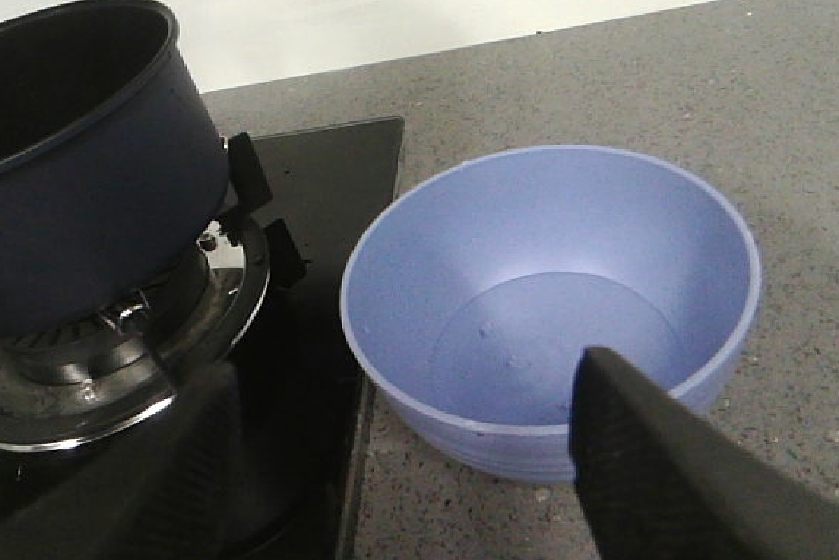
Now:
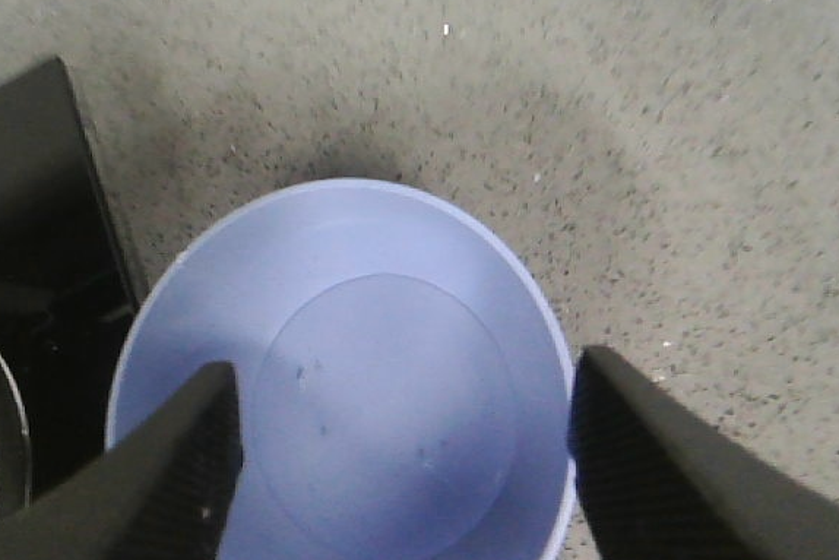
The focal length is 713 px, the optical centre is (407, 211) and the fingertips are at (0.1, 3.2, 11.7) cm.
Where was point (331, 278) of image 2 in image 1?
[550, 263]
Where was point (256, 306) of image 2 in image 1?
[487, 253]
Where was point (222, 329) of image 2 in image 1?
[451, 255]
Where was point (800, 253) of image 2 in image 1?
out of view
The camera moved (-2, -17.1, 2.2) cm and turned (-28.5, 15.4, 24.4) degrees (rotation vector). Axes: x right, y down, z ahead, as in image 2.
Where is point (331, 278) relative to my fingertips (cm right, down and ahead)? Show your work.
Same point in image 1: (550, 263)
Lens distortion: small
With the camera's turn undone = (550, 263) rotated by (28.5, -15.4, -24.4) degrees = (291, -129)
Parallax in y = -129 - 278 = -407 px
Pixels from centre = -129 - 211 = -340 px
Depth = (focal length · move down - pixels from centre · move ahead) / parallax = (713 · (-17.1) - (-340) · 2.2) / (-407) = (-12192.3 - (-748)) / (-407) = -11444.3 / (-407) = 28.1 cm
Right of the camera = (x - centre x) · depth / focal length = (331 - 407) · 28.1 / 713 = -3.0 cm
Down from the camera = (y - centre y) · depth / focal length = (278 - 211) · 28.1 / 713 = 2.6 cm
From the fingertips = (right, down, depth) - fingertips = (-3.0, 2.6, 28.1) - (0.1, 3.2, 11.7) = (-3.1, -0.6, 16.4) cm
Between the fingers? no
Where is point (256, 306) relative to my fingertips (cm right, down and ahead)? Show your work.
Same point in image 1: (487, 253)
Lens distortion: small
With the camera's turn undone = (487, 253) rotated by (28.5, -15.4, -24.4) degrees = (223, -113)
Parallax in y = -113 - 306 = -419 px
Pixels from centre = -113 - 211 = -324 px
Depth = (focal length · move down - pixels from centre · move ahead) / parallax = (713 · (-17.1) - (-324) · 2.2) / (-419) = (-12192.3 - (-712.8)) / (-419) = -11479.5 / (-419) = 27.4 cm
Right of the camera = (x - centre x) · depth / focal length = (256 - 407) · 27.4 / 713 = -5.8 cm
Down from the camera = (y - centre y) · depth / focal length = (306 - 211) · 27.4 / 713 = 3.7 cm
From the fingertips = (right, down, depth) - fingertips = (-5.8, 3.7, 27.4) - (0.1, 3.2, 11.7) = (-5.9, 0.5, 15.7) cm
Between the fingers? no
